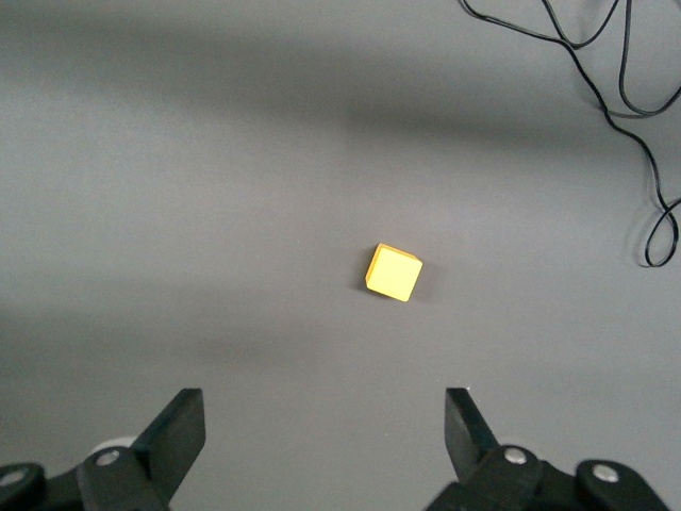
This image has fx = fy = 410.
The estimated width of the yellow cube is fifty-three millimetres.
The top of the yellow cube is fifty-three millimetres above the table.
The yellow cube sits four hundred sixty-five millimetres from the camera.
